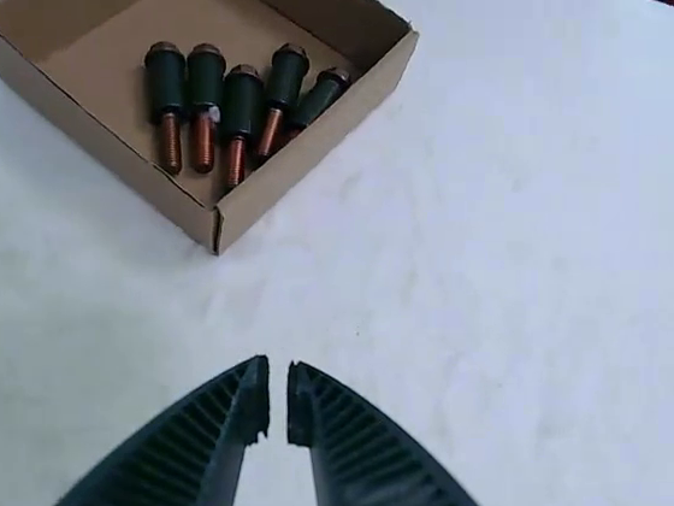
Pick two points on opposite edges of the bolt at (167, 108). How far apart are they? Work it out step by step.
Physical span ≈ 1.7 cm
Edges: (151, 108), (184, 108)
Apparent span = 184 - 151 = 33 px
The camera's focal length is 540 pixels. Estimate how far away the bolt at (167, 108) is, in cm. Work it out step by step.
Depth = focal length · physical span / apparent span = 540 · 1.7 / 33 = 27.8 cm
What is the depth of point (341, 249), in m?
0.27
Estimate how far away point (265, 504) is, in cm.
21.5
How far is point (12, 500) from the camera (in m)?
0.20
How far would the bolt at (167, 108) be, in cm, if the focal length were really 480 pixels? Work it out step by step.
Depth = focal length · physical span / apparent span = 480 · 1.7 / 33 = 24.7 cm
